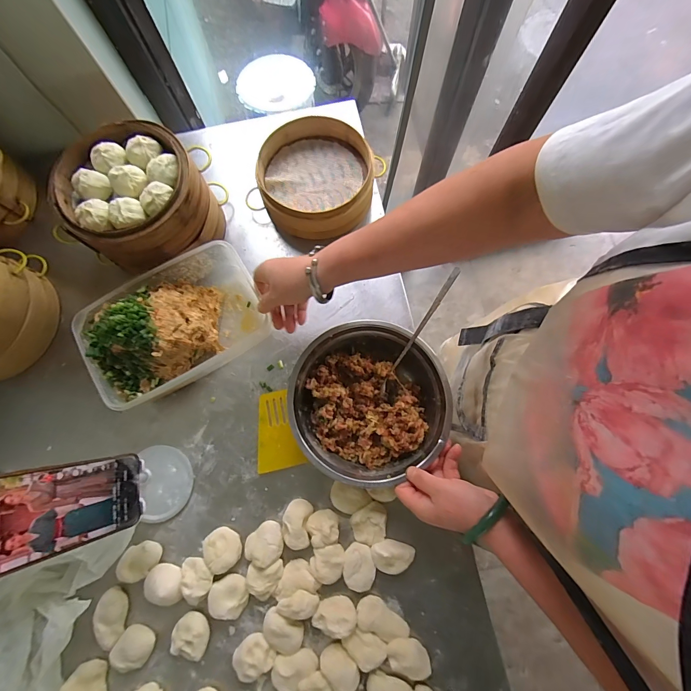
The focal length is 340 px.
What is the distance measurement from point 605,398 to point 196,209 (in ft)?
1.583

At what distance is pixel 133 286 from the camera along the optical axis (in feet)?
1.450

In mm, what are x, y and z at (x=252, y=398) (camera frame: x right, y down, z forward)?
(-134, 76, 484)

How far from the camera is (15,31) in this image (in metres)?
0.424

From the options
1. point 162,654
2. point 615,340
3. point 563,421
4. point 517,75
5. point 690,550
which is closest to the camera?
point 690,550

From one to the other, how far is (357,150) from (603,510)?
541 mm

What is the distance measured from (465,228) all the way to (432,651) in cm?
48.9

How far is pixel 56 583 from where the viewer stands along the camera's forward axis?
419 mm

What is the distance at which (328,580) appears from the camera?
41.5 centimetres

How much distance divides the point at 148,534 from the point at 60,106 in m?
0.632

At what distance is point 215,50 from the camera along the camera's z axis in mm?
1627

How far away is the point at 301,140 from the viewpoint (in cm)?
54.1

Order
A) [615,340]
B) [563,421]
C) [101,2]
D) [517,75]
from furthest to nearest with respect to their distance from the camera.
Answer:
[517,75] → [101,2] → [563,421] → [615,340]

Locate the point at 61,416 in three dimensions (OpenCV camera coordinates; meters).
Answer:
(-0.413, 0.104, 0.492)

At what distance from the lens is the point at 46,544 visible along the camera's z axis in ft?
0.954

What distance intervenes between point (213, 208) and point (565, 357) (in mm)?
501

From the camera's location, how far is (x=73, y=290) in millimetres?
572

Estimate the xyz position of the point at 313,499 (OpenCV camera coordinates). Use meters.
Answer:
(-0.044, 0.207, 0.454)

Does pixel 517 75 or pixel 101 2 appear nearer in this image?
pixel 101 2

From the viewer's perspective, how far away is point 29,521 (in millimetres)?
283

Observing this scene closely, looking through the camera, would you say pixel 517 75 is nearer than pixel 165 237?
No

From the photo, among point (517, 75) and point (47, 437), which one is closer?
point (47, 437)

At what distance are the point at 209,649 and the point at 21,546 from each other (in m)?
0.271
